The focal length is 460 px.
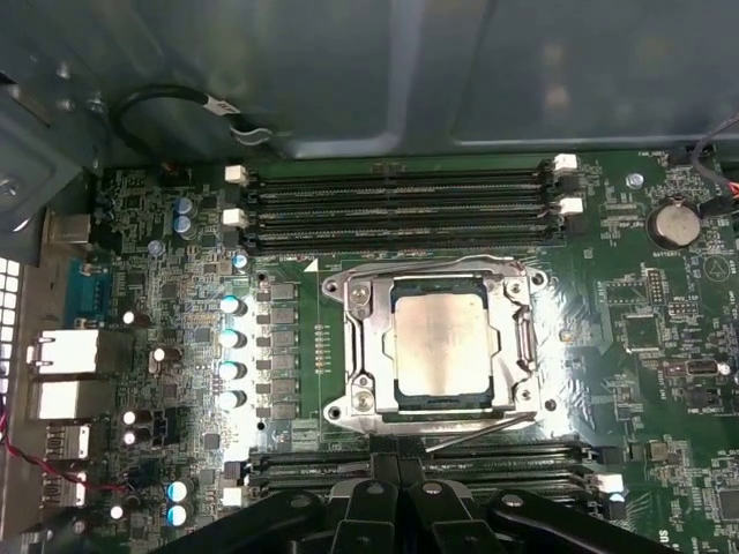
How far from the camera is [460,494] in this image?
0.114 m

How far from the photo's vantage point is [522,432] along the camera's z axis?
0.654ft

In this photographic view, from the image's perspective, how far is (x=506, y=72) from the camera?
0.548ft

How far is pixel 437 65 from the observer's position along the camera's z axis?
162 mm

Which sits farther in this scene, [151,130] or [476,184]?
[476,184]

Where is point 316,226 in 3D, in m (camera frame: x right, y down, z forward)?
(-0.025, -0.026, 0.216)

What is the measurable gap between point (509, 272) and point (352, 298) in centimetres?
7.3

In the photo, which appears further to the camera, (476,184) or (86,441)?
(476,184)

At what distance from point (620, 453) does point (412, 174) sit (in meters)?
0.157

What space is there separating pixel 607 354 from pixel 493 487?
0.259ft

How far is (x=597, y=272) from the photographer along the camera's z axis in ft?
0.700

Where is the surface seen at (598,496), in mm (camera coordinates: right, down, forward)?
(92, 86, 181)

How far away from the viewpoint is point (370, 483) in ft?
0.379

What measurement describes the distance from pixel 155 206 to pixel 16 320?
77 mm

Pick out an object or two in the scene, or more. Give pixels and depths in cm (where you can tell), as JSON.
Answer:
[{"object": "green motherboard", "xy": [647, 381], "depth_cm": 20.4}, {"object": "thin wire lever", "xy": [484, 431]}, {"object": "cpu", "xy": [442, 346], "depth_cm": 19.9}]

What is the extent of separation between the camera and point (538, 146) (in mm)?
221

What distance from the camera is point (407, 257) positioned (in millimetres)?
215

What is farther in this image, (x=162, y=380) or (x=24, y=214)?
(x=162, y=380)
